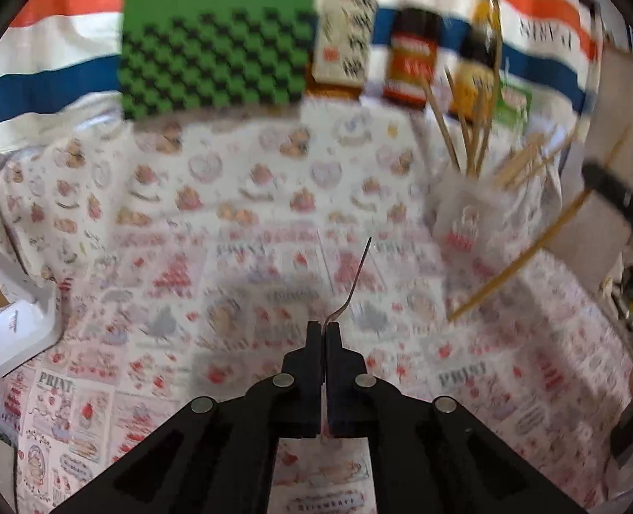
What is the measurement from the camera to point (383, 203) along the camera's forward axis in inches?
12.74

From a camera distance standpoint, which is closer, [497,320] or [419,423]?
[419,423]

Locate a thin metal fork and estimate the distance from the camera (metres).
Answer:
(356, 282), 0.242 metres

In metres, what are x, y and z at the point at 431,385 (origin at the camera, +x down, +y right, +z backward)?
(0.095, 0.085, -0.161)

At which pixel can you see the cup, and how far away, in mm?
(464, 217), 263 mm

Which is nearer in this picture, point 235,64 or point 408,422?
point 408,422

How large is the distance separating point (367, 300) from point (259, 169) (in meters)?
0.17

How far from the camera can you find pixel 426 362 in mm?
177

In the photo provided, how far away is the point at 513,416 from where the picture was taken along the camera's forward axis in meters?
0.13

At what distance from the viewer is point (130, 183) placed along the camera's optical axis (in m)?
0.22

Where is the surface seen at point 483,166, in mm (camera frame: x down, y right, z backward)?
(-132, 240, -303)

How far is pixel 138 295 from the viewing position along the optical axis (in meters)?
0.20

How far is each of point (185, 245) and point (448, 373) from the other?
284mm

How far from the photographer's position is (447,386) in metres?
0.16

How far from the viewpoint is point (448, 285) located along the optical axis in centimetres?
25.1

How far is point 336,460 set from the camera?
11.8cm

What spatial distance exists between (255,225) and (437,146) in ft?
0.81

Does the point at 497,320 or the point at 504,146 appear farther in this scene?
the point at 504,146

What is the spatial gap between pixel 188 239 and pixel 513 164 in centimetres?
41.6
